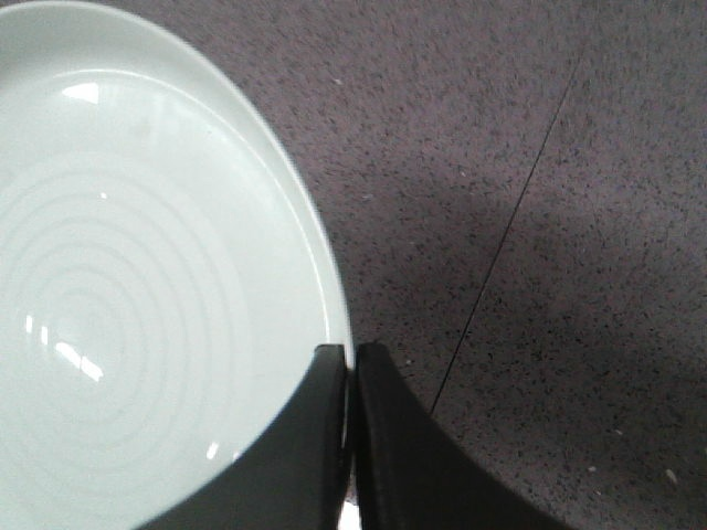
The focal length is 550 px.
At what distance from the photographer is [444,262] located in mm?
346

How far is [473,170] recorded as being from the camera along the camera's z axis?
35.5 cm

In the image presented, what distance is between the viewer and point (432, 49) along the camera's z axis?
1.252 ft

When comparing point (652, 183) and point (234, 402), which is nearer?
point (234, 402)

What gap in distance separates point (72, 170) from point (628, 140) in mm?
319

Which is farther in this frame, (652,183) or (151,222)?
(652,183)

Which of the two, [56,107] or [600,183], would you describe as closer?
[56,107]

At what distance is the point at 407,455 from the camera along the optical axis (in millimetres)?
75

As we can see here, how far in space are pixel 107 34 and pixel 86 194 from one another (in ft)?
0.15

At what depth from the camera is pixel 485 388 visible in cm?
32.1

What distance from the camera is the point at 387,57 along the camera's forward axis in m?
0.39

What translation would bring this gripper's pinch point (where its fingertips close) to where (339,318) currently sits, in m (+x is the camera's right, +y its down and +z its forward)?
(-0.003, -0.012, 0.016)

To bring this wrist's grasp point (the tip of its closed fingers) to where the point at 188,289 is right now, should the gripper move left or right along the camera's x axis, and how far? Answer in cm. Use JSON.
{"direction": "left", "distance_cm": 4.6}

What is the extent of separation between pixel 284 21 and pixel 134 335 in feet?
1.15

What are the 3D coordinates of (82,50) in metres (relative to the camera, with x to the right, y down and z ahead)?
(-0.074, -0.055, 0.152)

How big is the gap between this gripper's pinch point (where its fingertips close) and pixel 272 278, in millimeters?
42

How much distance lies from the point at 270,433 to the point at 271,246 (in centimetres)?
7.4

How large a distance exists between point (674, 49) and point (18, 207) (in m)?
0.39

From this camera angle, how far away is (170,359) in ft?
0.51

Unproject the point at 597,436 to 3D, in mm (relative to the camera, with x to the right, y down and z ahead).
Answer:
(135, 103, 302)

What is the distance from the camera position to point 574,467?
29.8 cm

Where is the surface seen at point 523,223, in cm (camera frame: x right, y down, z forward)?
(10.8, -1.6, 34.3)

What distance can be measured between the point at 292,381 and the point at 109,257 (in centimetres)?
6.5

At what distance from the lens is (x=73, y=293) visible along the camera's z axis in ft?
0.53

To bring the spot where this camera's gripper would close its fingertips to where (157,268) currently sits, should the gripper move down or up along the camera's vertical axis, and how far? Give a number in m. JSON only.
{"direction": "up", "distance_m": 0.024}
